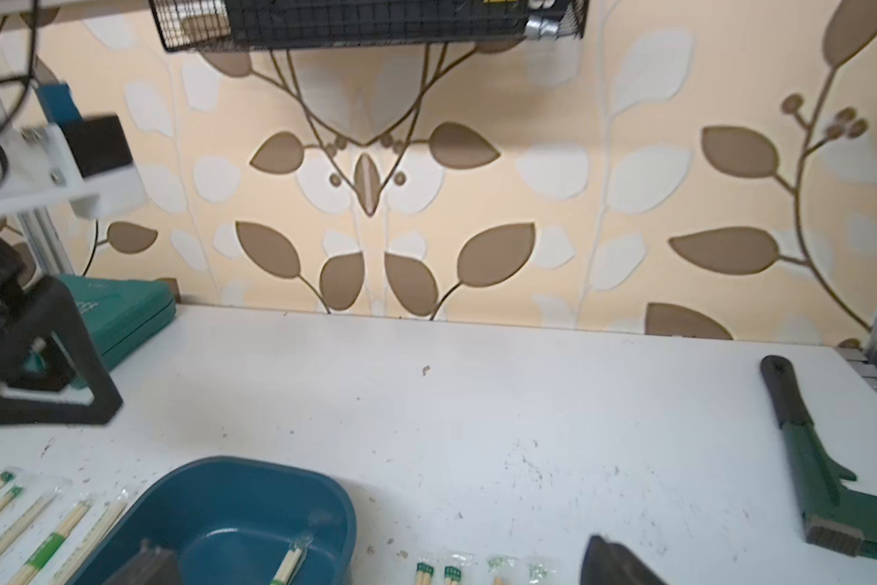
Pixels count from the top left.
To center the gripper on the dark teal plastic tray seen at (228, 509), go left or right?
left
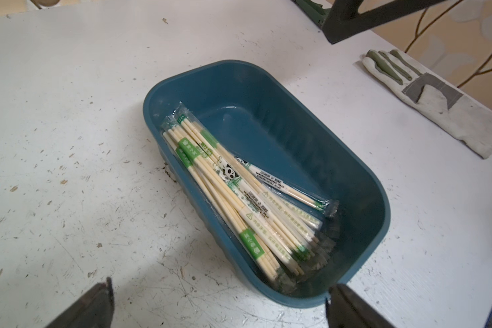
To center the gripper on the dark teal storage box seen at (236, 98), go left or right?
right
